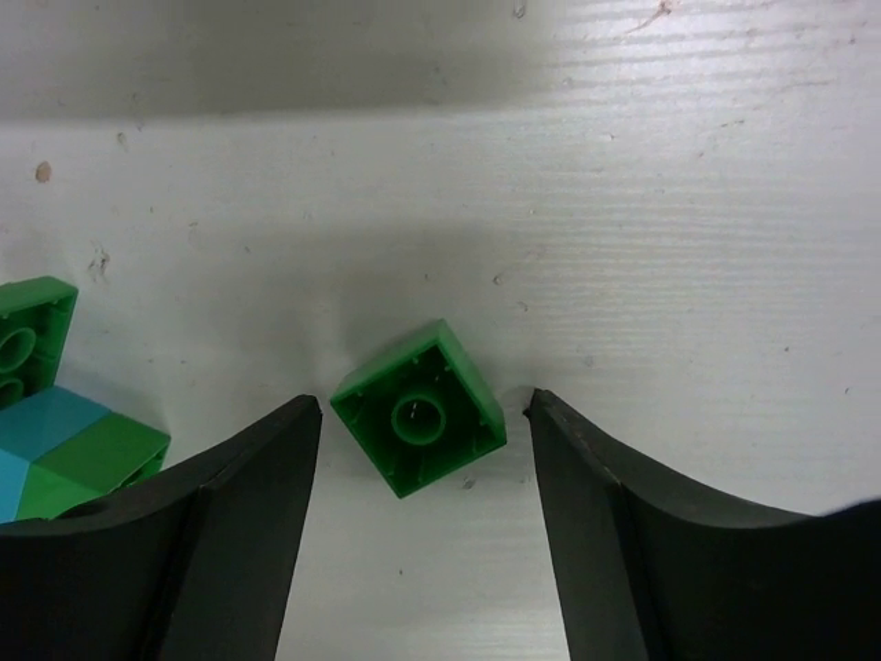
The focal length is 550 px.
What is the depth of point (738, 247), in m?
0.139
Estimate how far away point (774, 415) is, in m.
0.151
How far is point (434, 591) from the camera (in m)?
0.174
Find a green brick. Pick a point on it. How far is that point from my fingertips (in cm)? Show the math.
Where the fingertips would meet: at (424, 404), depth ~ 14.9 cm
Green brick: at (420, 409), depth ~ 14.6 cm
Ahead = object depth - fingertip depth = 14.6 - 14.9 = -0.3 cm
Right of the fingertips ~ -0.1 cm
Down from the fingertips ~ 0.1 cm
Distance = sqrt(ahead**2 + right**2 + down**2) = sqrt((-0.3)**2 + (-0.1)**2 + 0.1**2) = 0.3 cm
